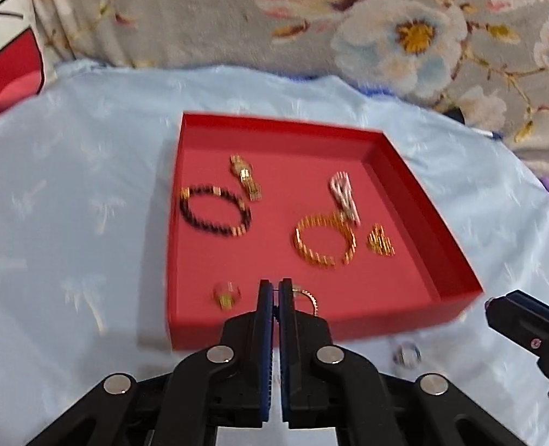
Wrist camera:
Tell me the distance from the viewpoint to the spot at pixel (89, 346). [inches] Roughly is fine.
7 in
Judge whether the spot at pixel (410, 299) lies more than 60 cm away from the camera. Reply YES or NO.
NO
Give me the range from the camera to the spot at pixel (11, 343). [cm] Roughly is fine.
17 cm
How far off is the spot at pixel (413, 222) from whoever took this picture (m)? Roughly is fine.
0.33 m
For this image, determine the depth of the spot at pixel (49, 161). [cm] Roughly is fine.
30 cm
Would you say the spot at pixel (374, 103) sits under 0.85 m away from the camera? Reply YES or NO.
YES
